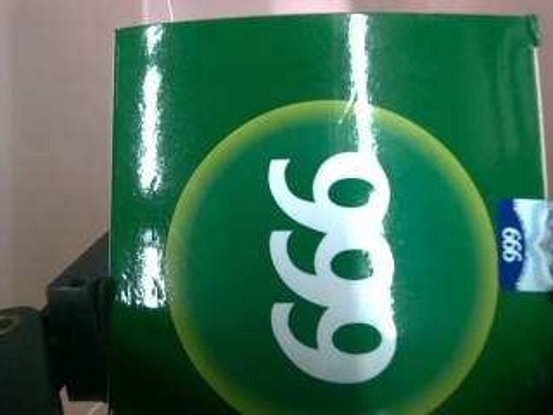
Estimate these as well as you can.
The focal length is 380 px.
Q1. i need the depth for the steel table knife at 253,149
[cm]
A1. I can't find the steel table knife in this picture.

Q2. Find a green box and give the pixel.
A2. 327,215

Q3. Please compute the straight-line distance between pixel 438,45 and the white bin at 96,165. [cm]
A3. This image doesn't seem to have a white bin in it.

